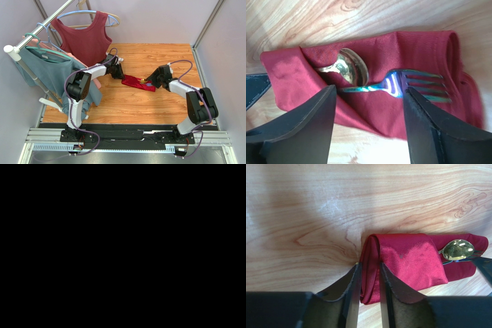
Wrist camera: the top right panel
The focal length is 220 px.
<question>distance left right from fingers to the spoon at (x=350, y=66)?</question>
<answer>left 1.4 centimetres</answer>
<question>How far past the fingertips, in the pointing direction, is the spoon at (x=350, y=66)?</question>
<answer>3.1 centimetres</answer>
